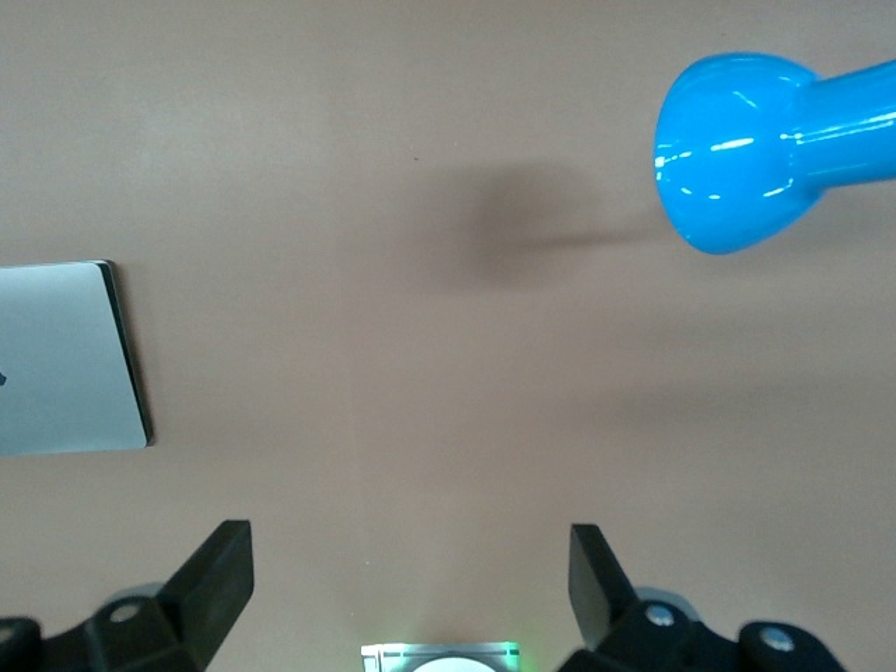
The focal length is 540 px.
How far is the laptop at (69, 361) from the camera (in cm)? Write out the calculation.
Real size: about 21.2 cm
Opposite edges: (64, 264), (75, 451)
Size in the image = sqrt((75 - 64)^2 + (451 - 264)^2) = 187 px
Distance = focal length * real size / size in the image = 540 * 21.2 / 187 = 61.2 cm
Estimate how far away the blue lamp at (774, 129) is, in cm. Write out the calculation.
Real size: about 9.4 cm
Opposite edges: (774, 56), (774, 233)
Size in the image = 233 - 56 = 177 px
Distance = focal length * real size / size in the image = 540 * 9.4 / 177 = 28.7 cm
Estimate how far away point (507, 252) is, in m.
0.56
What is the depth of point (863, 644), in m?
0.67
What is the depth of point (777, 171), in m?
0.28
